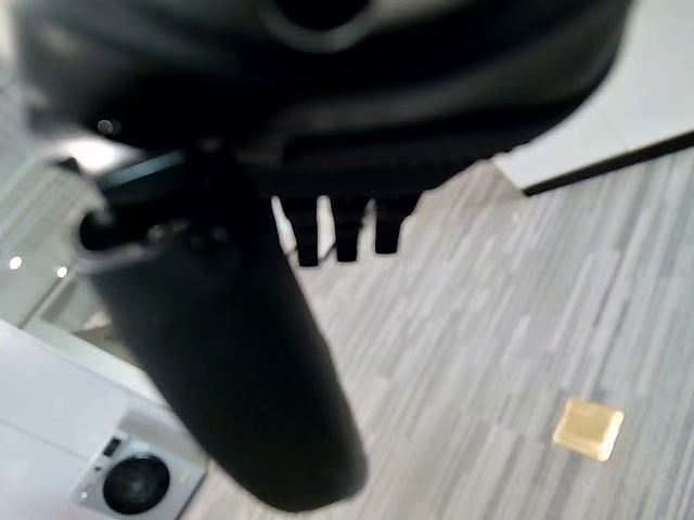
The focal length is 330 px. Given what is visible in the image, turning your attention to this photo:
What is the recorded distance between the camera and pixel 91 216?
62mm

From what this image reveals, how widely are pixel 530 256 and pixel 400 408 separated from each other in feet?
2.350

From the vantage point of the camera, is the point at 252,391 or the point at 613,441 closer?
the point at 252,391

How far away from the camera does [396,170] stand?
0.068 m

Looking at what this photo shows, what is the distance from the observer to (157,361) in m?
0.069

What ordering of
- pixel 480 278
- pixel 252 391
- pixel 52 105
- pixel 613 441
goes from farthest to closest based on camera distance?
1. pixel 480 278
2. pixel 613 441
3. pixel 252 391
4. pixel 52 105

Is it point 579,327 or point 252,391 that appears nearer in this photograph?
point 252,391

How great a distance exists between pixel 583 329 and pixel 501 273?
1.172ft

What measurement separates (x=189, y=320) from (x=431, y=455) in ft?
3.714

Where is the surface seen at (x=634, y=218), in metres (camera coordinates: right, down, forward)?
(0.788, -0.145, 0.892)

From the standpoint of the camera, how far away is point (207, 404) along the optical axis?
0.075 m

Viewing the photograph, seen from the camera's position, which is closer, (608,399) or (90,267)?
(90,267)

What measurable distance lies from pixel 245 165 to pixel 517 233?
1.321 metres

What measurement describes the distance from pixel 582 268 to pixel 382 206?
1040mm

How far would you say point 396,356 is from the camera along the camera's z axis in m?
1.431

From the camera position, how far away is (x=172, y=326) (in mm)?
66

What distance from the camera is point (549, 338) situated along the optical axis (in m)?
0.900

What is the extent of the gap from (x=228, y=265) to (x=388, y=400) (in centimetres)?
137.1

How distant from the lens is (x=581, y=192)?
1061 millimetres

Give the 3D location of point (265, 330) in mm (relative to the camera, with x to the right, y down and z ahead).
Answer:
(-18, 13, 71)

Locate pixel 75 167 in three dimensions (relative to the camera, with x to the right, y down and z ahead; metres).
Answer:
(-0.052, -0.020, 0.062)

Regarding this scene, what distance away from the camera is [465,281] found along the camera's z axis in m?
1.307

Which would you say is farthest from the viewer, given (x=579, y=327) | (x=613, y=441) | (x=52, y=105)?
(x=579, y=327)
